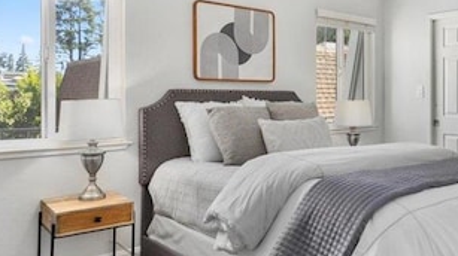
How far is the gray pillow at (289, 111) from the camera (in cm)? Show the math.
Edges: (268, 111), (318, 109)
Actual span ≈ 38.6 cm
Span in pixels = √((318 - 268)² + (111 - 109)²) = 50 px
Focal length ≈ 480 px
Depth = focal length · actual span / span in pixels = 480 · 38.6 / 50 = 370.6 cm
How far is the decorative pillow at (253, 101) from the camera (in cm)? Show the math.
Edges: (239, 99), (266, 105)
Actual span ≈ 21.6 cm
Span in pixels = √((266 - 239)² + (105 - 99)²) = 28 px
Depth = focal length · actual span / span in pixels = 480 · 21.6 / 28 = 370.3 cm
